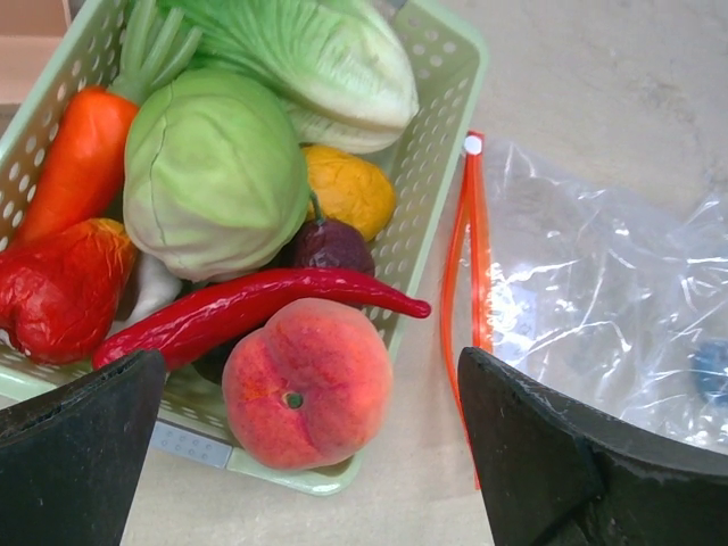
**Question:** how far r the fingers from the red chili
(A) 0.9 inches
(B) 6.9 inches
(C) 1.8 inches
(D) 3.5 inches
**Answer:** D

